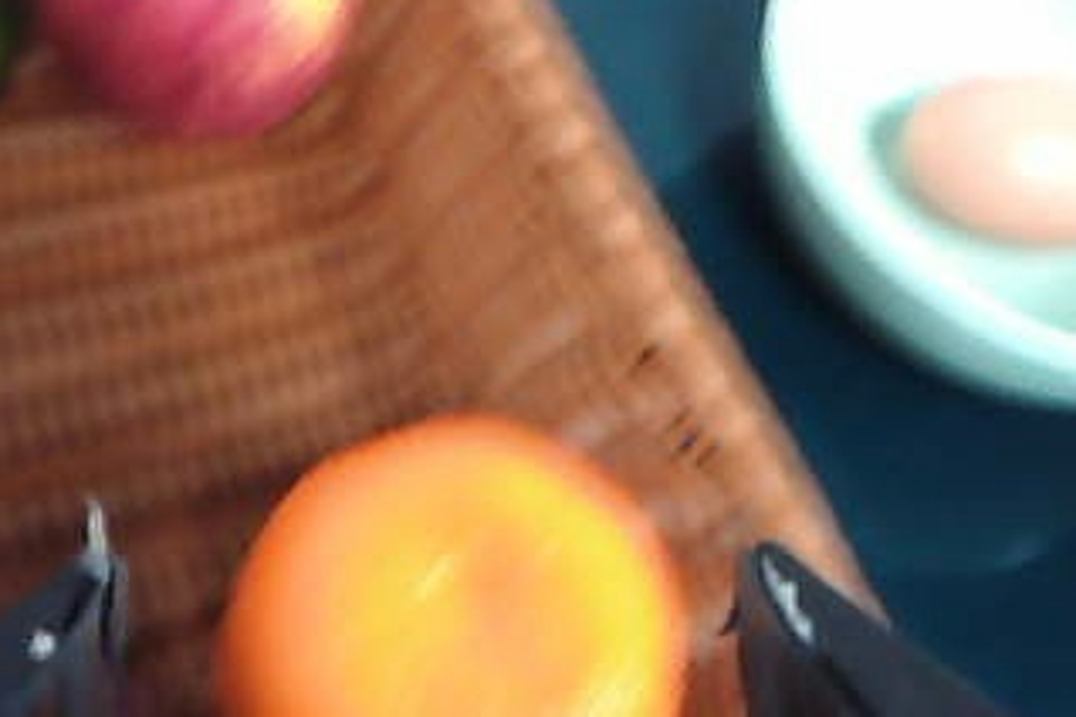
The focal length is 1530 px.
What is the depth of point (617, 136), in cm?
38.2
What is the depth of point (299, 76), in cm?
32.4
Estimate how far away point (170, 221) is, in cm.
34.3
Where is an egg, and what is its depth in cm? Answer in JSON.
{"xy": [1020, 160], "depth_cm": 36.9}
